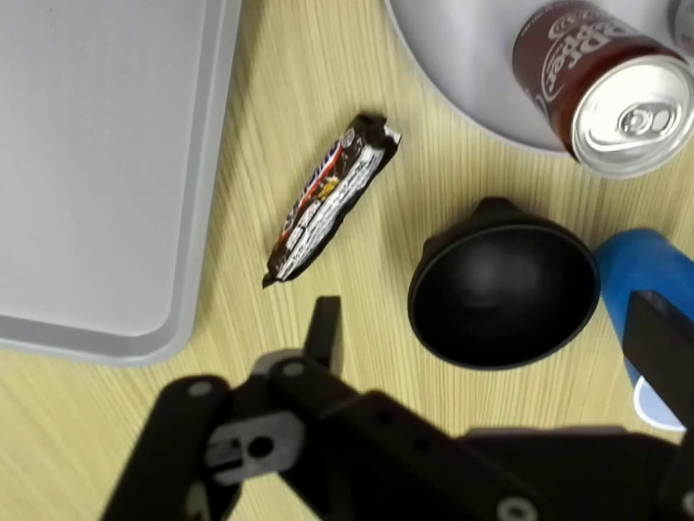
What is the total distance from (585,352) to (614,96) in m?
0.293

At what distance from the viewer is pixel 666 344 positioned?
0.130 m

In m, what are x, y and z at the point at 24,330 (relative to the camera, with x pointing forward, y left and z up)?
(0.414, 0.240, -0.052)

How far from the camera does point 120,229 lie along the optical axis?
0.369 meters

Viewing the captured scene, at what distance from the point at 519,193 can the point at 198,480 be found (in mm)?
311

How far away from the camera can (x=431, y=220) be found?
0.366 m

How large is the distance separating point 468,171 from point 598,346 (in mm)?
211

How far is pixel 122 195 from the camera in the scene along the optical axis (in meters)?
0.353

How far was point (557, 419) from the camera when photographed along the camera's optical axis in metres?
0.493

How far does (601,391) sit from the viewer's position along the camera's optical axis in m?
0.469

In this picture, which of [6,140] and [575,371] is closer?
[6,140]

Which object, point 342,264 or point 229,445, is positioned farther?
point 342,264

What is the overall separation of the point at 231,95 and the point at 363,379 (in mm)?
259

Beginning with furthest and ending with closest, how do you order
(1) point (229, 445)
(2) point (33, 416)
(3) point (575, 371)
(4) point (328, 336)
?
(2) point (33, 416) → (3) point (575, 371) → (4) point (328, 336) → (1) point (229, 445)

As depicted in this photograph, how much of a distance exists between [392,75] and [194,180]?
5.41 inches

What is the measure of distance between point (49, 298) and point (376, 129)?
0.275 metres

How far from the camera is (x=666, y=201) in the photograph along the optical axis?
355 mm

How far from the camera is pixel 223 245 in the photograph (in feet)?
1.244

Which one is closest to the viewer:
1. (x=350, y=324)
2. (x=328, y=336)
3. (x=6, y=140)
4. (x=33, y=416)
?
(x=328, y=336)

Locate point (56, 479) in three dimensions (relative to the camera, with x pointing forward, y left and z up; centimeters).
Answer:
(54.2, 28.3, -21.4)

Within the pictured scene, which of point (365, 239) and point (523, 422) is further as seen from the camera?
point (523, 422)

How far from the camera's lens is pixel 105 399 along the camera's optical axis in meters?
0.473

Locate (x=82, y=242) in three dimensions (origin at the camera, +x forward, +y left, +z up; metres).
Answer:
(0.376, 0.180, 0.012)
